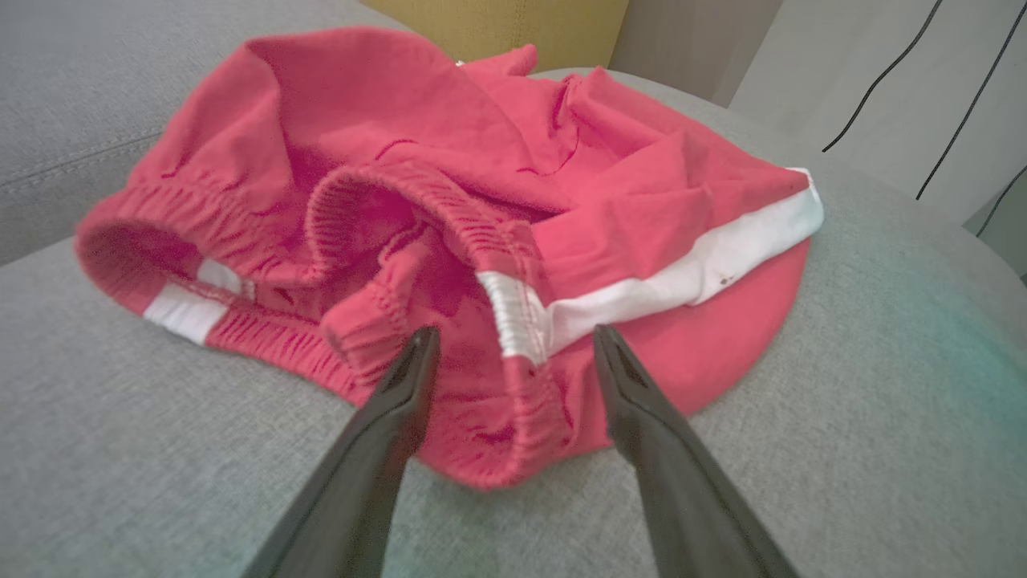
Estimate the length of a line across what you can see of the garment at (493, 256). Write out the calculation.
Physical size ≈ 20.3 cm
Opposite edges: (185, 101), (736, 379)
Size in pixels = √((736 - 185)² + (379 - 101)²) = 617 px
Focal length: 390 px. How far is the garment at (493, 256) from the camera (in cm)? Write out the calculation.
Distance = focal length × physical size / size in pixels = 390 × 20.3 / 617 = 12.8 cm
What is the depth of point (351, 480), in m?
0.064
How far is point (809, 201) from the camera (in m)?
0.189
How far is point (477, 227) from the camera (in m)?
0.094
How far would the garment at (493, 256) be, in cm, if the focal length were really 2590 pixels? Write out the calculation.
Distance = focal length × physical size / size in pixels = 2590 × 20.3 / 617 = 85.2 cm
